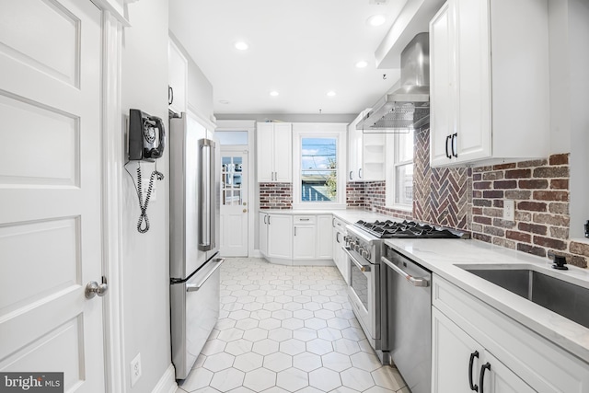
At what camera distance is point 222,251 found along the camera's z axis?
488 cm

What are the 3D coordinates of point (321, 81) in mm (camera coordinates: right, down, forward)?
(352, -1491, 3408)

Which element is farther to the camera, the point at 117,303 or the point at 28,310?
the point at 117,303

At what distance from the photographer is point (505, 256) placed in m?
1.40

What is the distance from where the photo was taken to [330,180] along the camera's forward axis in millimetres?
4887

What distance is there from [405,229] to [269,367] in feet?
4.78

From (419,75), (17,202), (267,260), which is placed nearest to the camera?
(17,202)

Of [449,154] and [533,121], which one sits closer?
[533,121]

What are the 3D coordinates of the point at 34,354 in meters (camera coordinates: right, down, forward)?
(-0.80, 0.49, 0.81)

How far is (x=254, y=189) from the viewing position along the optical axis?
194 inches

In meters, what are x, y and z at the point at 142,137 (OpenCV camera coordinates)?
(-0.72, -0.28, 1.24)

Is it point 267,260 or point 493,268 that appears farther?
point 267,260

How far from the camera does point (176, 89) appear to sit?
7.35ft

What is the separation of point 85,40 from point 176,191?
888 mm

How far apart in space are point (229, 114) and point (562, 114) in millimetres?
4557

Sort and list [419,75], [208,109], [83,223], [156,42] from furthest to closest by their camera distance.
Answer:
[208,109], [419,75], [156,42], [83,223]

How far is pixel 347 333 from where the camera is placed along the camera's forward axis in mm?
2314

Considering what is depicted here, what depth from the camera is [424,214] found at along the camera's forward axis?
2734 mm

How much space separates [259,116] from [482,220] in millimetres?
4017

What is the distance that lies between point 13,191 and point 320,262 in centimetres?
399

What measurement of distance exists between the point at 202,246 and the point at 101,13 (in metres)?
1.40

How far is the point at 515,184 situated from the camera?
5.01 ft

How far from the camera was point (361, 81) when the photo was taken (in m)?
3.41
